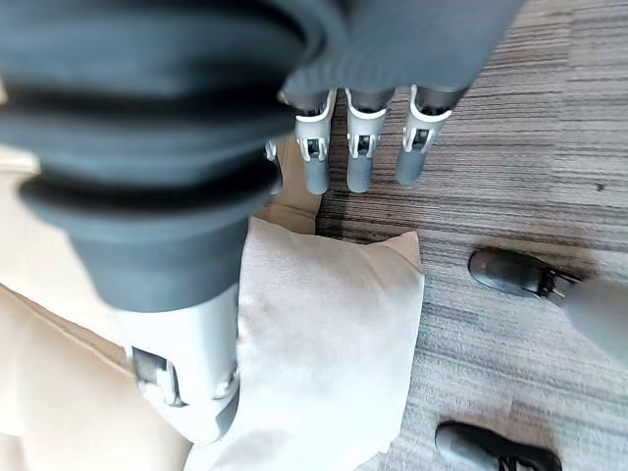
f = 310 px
The spot at pixel (283, 384) sits 29.3 cm from the camera.
Judging by eye, the spot at pixel (580, 136) is 44.9 cm from the camera.
Comparing the spot at pixel (186, 86) and the spot at pixel (418, 238), the smaller distance from the camera belongs to the spot at pixel (186, 86).
Looking through the camera, the spot at pixel (326, 54) is about 6.1 cm away.
The estimated depth of the spot at pixel (503, 179) from the camera is 48.9 cm.
